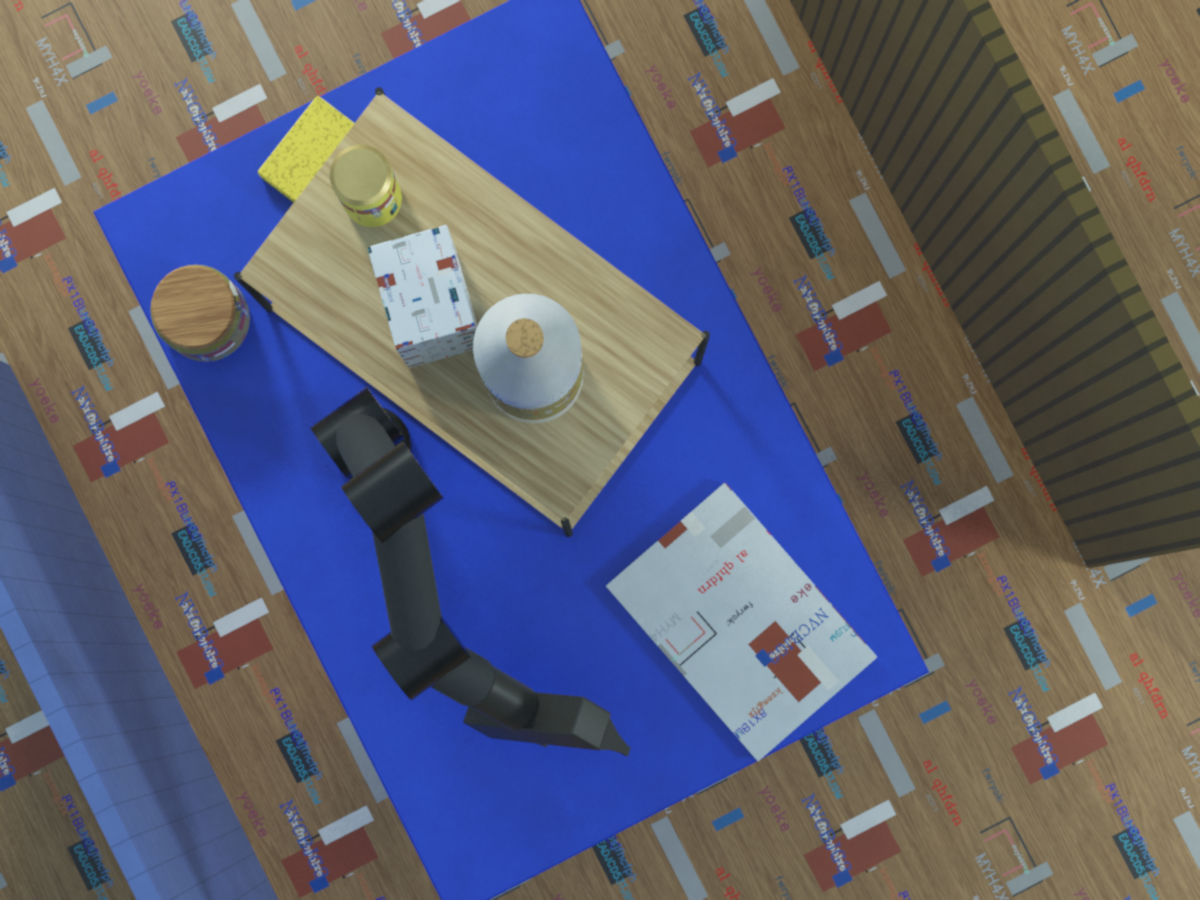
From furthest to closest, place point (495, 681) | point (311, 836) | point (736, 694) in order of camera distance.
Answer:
point (311, 836), point (736, 694), point (495, 681)

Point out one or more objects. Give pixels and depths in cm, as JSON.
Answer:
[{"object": "box", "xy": [424, 296], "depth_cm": 250.6}, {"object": "sponge", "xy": [305, 149], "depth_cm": 289.7}]

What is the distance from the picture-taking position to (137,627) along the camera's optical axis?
3.47 meters

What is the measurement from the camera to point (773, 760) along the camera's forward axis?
3487 millimetres

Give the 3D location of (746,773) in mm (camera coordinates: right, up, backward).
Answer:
(171, -378, -3486)

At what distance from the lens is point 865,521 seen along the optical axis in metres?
3.51

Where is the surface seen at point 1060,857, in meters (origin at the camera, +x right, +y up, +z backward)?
(0.537, -0.476, -3.478)

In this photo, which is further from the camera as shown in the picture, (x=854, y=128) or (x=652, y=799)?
(x=854, y=128)

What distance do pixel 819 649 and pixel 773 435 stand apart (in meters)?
0.21

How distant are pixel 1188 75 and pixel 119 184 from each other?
50.23 inches

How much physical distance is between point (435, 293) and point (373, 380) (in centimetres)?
41.1

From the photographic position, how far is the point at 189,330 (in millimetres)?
2813

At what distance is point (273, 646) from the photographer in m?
3.50

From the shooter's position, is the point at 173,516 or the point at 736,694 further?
the point at 173,516

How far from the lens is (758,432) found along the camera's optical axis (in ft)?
9.54

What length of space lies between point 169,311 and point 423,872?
0.93 meters

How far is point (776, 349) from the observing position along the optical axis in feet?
11.55

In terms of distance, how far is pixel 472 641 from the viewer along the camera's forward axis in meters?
2.89
